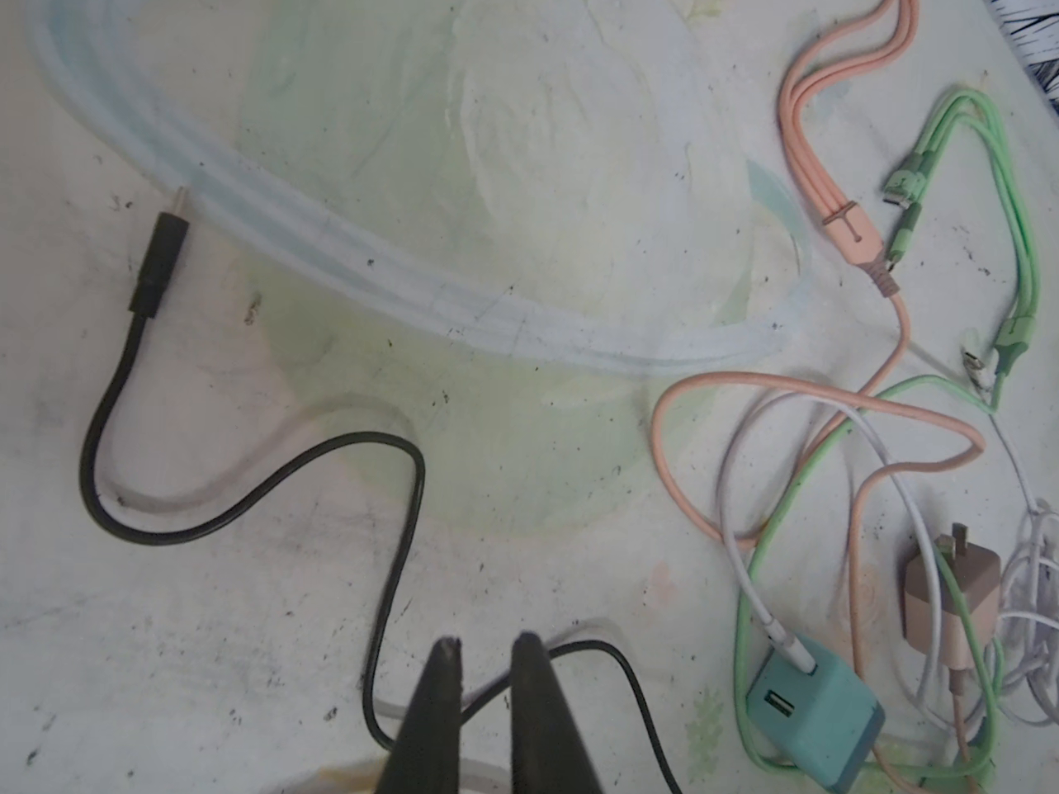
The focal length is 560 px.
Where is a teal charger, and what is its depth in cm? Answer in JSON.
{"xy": [815, 711], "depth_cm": 21.6}
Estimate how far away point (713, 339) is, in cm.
22.3
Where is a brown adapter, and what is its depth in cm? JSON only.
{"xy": [974, 564], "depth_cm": 27.5}
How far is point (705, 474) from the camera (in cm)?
22.3
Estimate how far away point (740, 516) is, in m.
0.233
